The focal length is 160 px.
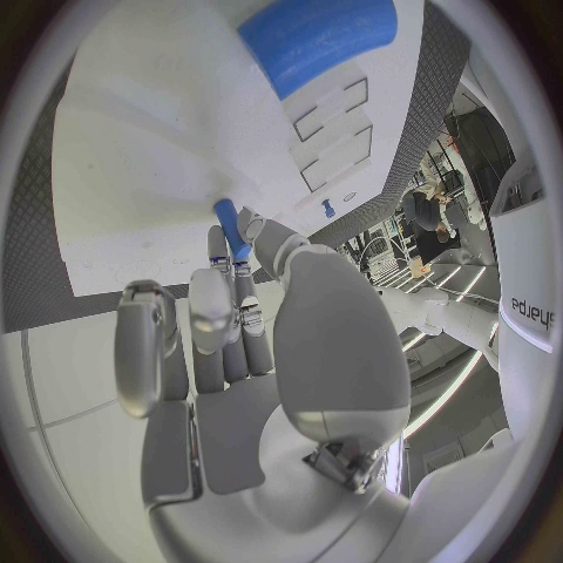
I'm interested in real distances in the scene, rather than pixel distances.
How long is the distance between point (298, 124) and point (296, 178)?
0.066 metres

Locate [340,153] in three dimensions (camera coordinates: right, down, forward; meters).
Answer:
(0.058, -0.091, 0.118)

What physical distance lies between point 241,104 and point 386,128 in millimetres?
151

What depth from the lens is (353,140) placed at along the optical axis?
0.104 metres

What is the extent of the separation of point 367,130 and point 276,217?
0.452 ft

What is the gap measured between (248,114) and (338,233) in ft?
1.347

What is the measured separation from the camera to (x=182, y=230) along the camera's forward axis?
0.469 ft

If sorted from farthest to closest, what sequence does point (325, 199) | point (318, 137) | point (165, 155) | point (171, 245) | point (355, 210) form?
point (355, 210) > point (325, 199) > point (171, 245) > point (318, 137) > point (165, 155)

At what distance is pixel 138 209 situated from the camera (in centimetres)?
8.9

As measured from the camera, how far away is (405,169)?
0.215 meters

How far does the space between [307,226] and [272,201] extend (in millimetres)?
130

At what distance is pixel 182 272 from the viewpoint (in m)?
0.228

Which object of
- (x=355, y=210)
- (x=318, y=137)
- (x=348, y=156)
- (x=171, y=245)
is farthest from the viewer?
(x=355, y=210)

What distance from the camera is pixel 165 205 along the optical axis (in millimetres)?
104

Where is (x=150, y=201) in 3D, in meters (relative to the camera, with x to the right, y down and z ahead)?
(-0.093, -0.048, 0.091)

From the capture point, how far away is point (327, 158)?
123mm

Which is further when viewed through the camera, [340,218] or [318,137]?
[340,218]

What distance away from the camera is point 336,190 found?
19.6 cm

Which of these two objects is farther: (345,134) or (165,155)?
(345,134)

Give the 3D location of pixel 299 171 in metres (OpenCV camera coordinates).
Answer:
(0.023, -0.084, 0.138)

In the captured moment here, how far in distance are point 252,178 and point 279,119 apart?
0.166 ft

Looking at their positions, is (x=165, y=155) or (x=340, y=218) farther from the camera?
(x=340, y=218)

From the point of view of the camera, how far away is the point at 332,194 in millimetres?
202
